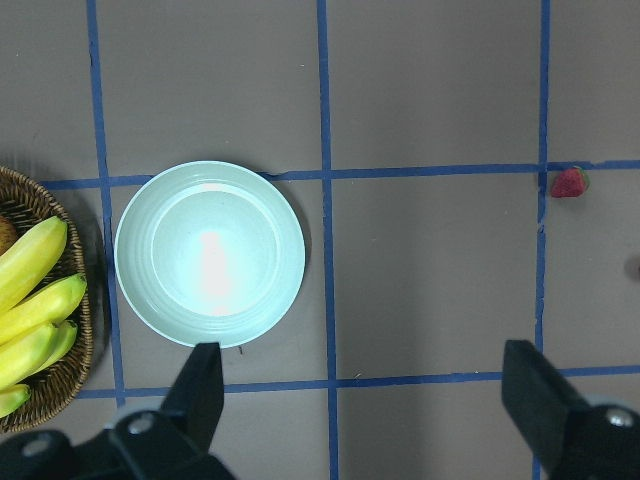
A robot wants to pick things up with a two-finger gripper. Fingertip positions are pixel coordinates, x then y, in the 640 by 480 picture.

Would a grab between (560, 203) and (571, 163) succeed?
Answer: Yes

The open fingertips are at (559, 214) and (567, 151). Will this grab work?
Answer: Yes

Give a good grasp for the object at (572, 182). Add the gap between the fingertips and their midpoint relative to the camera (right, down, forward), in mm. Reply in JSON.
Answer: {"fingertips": [[565, 206], [566, 159]], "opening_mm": 51, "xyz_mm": [261, -61, 512]}

